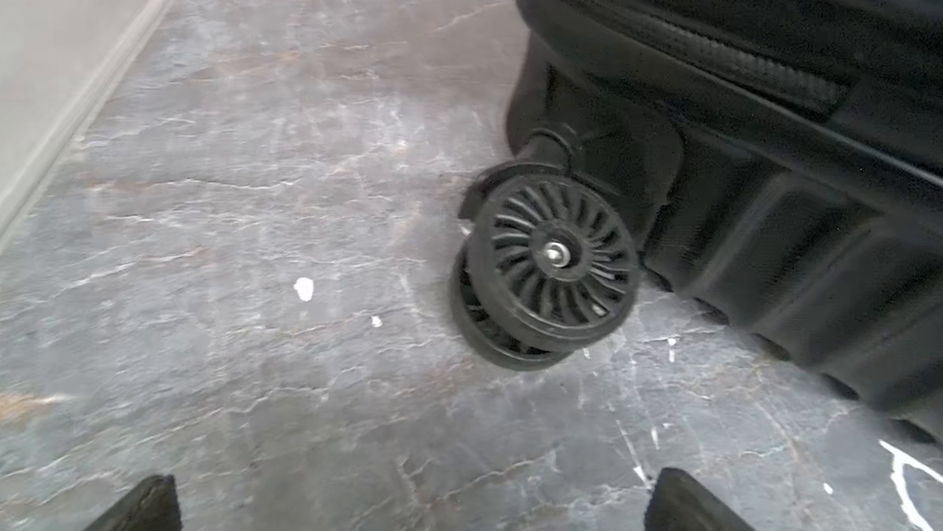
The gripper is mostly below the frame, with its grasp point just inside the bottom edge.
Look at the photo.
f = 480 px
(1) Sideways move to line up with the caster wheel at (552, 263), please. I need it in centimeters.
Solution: Should be 4.0 cm right.
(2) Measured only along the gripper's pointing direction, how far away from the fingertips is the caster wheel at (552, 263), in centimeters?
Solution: Roughly 5.8 cm.
